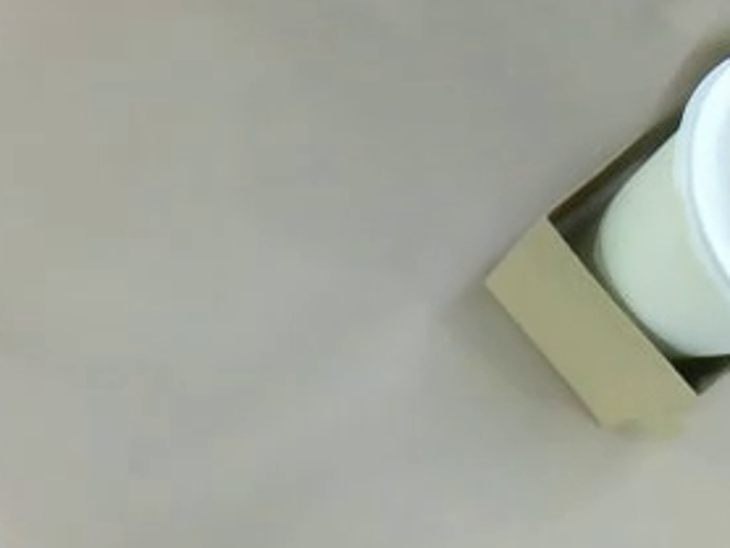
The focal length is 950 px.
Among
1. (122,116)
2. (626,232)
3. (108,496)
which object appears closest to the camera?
(626,232)

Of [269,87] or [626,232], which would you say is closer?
[626,232]

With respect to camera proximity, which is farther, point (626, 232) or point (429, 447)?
point (429, 447)

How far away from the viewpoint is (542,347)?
394mm

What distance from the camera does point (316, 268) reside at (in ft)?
1.316

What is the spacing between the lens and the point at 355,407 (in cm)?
38.8

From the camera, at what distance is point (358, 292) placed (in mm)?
400

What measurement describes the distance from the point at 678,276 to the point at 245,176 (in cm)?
20.2

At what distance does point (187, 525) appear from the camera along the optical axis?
0.368m

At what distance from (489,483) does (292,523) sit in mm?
83

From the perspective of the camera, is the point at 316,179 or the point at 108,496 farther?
the point at 316,179

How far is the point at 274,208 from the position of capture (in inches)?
15.97

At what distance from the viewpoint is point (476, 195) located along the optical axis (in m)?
0.418

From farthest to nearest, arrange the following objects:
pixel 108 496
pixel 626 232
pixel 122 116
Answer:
1. pixel 122 116
2. pixel 108 496
3. pixel 626 232

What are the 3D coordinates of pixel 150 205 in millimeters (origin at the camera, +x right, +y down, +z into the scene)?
(-91, -30, 399)

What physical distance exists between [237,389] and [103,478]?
66 mm

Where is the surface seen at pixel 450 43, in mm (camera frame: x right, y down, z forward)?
(40, -108, 436)

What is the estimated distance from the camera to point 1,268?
1.264ft

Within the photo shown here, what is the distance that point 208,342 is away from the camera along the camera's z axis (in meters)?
0.388

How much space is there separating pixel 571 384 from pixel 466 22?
0.574 ft

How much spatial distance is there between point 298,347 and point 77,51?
0.170 metres

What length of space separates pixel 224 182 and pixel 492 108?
0.126 meters

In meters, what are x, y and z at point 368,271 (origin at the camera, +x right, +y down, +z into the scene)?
(0.002, -0.001, 0.403)
